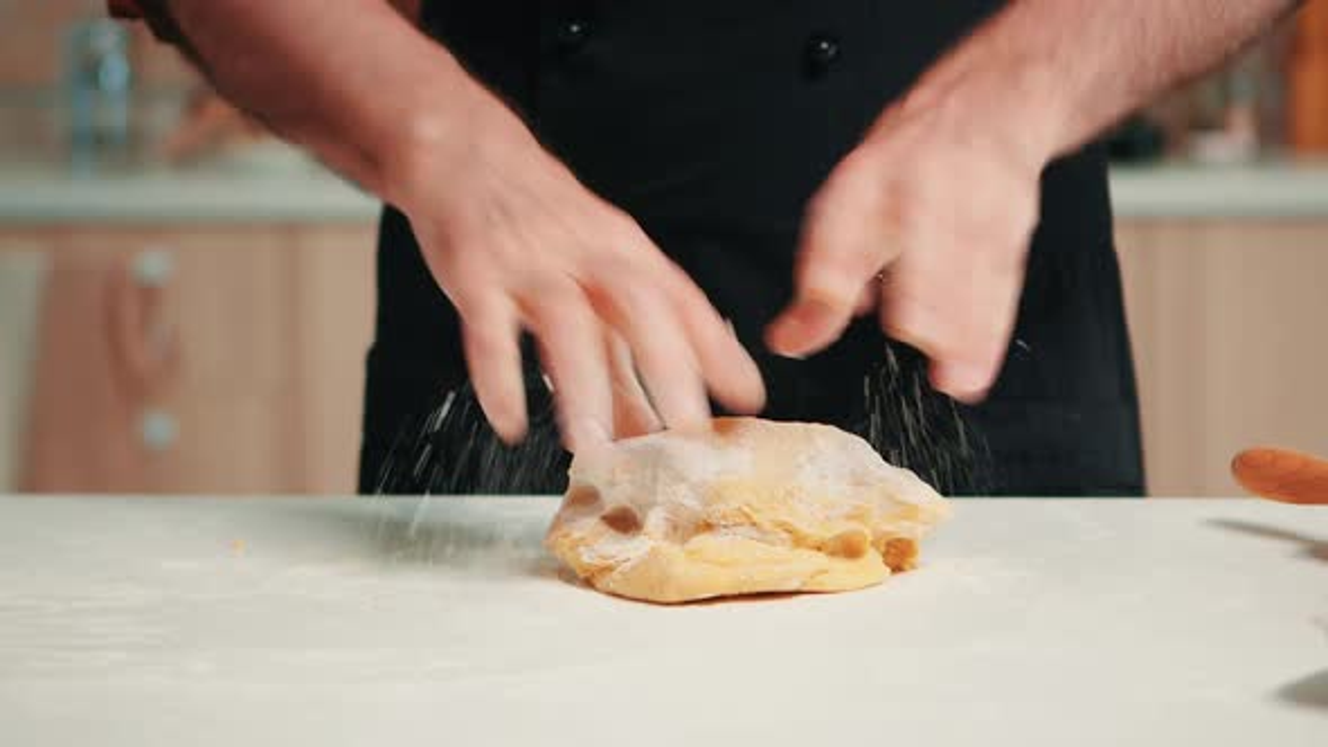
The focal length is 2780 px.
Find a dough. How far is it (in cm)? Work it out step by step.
Pixel: (741, 514)
Edges: (557, 518), (948, 509)
Size in pixels = √((948 − 557)² + (518 − 509)²) = 391 px
Physical size ≈ 17.0 cm
Depth = focal length × physical size ÷ size in pixels = 2780 × 17.0 ÷ 391 = 120.9 cm
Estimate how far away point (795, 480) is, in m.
1.217
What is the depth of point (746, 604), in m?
1.154
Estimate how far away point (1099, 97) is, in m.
1.400
